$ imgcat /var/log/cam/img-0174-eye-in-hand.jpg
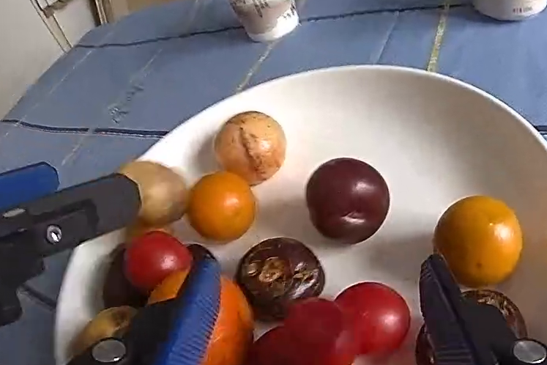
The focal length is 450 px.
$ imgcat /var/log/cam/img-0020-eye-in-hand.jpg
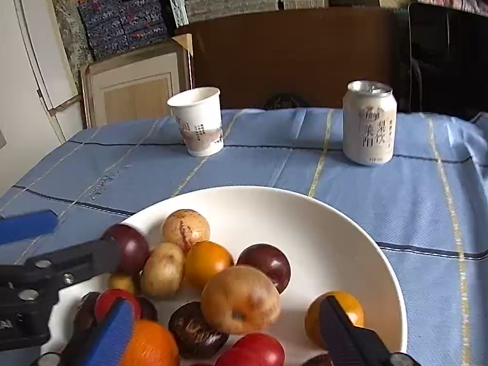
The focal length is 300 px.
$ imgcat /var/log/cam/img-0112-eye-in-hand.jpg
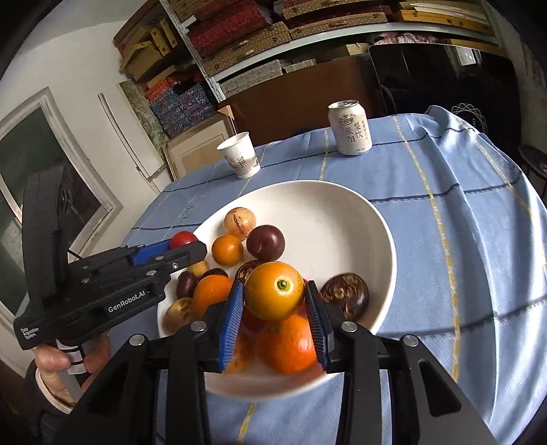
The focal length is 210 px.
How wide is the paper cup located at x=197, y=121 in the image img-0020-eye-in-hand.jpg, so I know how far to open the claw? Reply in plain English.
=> Somewhere near 6.0 cm.
